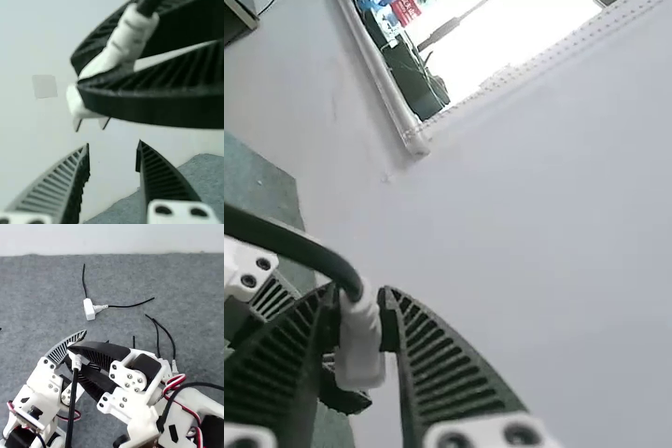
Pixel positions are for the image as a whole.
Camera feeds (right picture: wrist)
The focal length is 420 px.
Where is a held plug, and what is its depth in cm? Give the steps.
Pixel: (358, 353)
Edges: (340, 335), (381, 335)
Span in the image = 381 - 340 = 41 px
Physical span: about 1.1 cm
Depth = focal length * physical span / span in the image = 420 * 1.1 / 41 = 11.3 cm
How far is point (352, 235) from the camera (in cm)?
70.6
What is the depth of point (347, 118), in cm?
81.3
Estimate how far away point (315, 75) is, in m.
0.911
